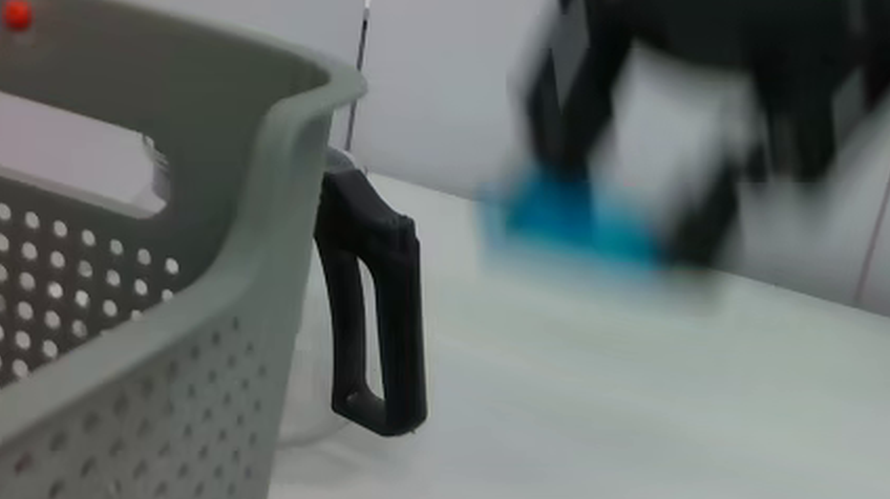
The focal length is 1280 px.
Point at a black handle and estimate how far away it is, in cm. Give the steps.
Location: (359, 229)
Edge pixels: (363, 175), (377, 432)
Size in the image = sqrt((377 - 363)^2 + (432 - 175)^2) = 257 px
True size ≈ 10.8 cm
Distance from the camera = focal length * true size / size in the image = 1280 * 10.8 / 257 = 53.8 cm
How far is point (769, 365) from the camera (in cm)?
75.5
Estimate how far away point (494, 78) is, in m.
0.92
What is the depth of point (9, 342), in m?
0.42
